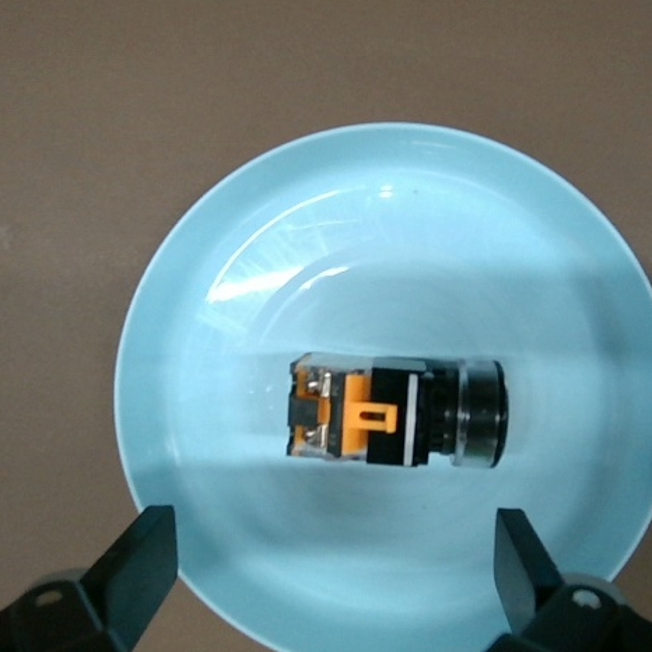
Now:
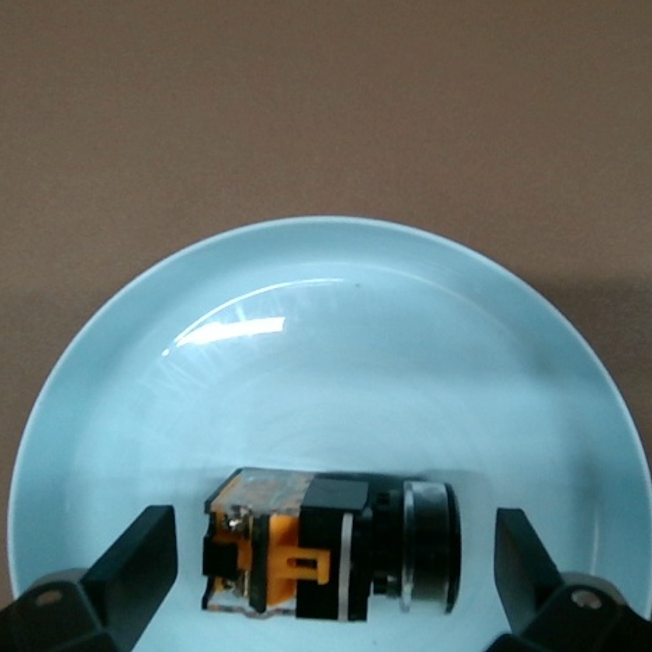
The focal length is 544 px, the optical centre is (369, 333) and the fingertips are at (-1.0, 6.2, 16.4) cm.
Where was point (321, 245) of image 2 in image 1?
[384, 153]
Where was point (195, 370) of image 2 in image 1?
[269, 266]
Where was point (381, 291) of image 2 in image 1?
[437, 196]
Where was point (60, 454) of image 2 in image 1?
[154, 339]
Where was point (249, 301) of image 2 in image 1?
[318, 204]
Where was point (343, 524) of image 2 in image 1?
[410, 382]
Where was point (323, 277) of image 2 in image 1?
[385, 183]
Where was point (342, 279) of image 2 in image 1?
[402, 184]
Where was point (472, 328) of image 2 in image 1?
[518, 229]
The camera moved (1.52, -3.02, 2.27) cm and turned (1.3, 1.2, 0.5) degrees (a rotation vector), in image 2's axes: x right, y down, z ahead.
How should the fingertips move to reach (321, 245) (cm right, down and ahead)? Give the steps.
Same point in image 1: (384, 153)
Lens distortion: small
With the camera's turn undone = (384, 153) rotated by (-1.3, -1.2, -0.5) degrees = (371, 167)
Shift in y = 167 - 245 = -78 px
Pixels from centre = 167 - 333 = -166 px
Depth = (focal length * move down - pixels from centre * move ahead) / shift = (544 * (-3.02) - (-166) * 2.27) / (-78) = (-1642.88 - (-376.82)) / (-78) = -1266.06 / (-78) = 16.2 cm
Right of the camera = (x - centre x) * depth / focal length = (321 - 369) * 16.2 / 544 = -1.4 cm
Down from the camera = (y - centre y) * depth / focal length = (245 - 333) * 16.2 / 544 = -2.6 cm
Offset = (right, down, depth) - fingertips = (-1.4, -2.6, 16.2) - (-1.0, 6.2, 16.4) = (-0.4, -8.8, -0.2) cm
If I closed now, would that point be between the fingertips? no
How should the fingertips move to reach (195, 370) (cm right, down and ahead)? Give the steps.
Same point in image 1: (269, 266)
Lens distortion: small
With the camera's turn undone = (269, 266) rotated by (-1.3, -1.2, -0.5) degrees = (257, 279)
Shift in y = 279 - 370 = -91 px
Pixels from centre = 279 - 333 = -54 px
Depth = (focal length * move down - pixels from centre * move ahead) / shift = (544 * (-3.02) - (-54) * 2.27) / (-91) = (-1642.88 - (-122.58)) / (-91) = -1520.3 / (-91) = 16.7 cm
Right of the camera = (x - centre x) * depth / focal length = (195 - 369) * 16.7 / 544 = -5.3 cm
Down from the camera = (y - centre y) * depth / focal length = (370 - 333) * 16.7 / 544 = 1.1 cm
Offset = (right, down, depth) - fingertips = (-5.3, 1.1, 16.7) - (-1.0, 6.2, 16.4) = (-4.3, -5.1, 0.3) cm
If I closed now, would that point be between the fingertips? no
